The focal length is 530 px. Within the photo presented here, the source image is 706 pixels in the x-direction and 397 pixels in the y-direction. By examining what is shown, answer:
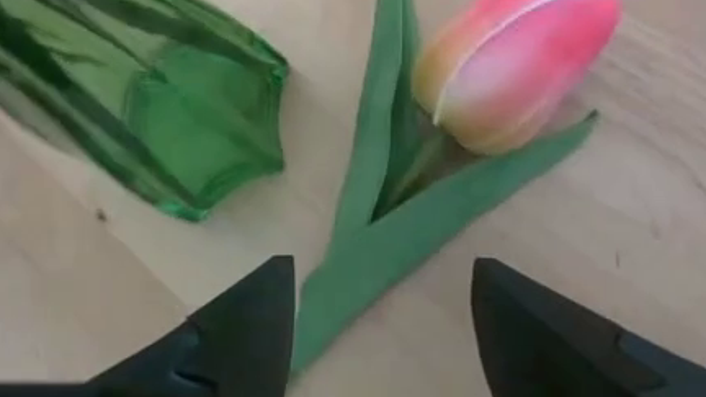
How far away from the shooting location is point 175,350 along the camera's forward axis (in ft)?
0.211

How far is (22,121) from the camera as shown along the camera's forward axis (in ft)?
0.599

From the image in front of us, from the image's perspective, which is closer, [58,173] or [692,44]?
[692,44]

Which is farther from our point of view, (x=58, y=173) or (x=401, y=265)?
(x=58, y=173)

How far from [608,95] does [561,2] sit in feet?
0.166

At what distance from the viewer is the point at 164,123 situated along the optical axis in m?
0.164

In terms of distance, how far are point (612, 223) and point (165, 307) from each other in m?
0.131

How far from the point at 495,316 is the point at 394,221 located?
5.3cm

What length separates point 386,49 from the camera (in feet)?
0.489

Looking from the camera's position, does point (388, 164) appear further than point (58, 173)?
No

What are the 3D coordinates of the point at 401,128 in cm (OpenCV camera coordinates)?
(1.3, -1.9, 14.6)

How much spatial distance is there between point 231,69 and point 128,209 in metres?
0.057

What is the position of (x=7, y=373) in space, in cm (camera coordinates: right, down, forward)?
(-11.4, 5.8, 17.0)

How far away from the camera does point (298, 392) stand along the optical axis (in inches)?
5.95

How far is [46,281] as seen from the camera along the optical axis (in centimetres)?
17.2

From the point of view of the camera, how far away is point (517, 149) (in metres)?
0.139

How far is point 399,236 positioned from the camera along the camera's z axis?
0.142 meters

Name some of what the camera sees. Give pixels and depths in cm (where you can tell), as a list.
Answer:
- green vase (58, 51)
- pink tulip bud (517, 48): 10.7 cm
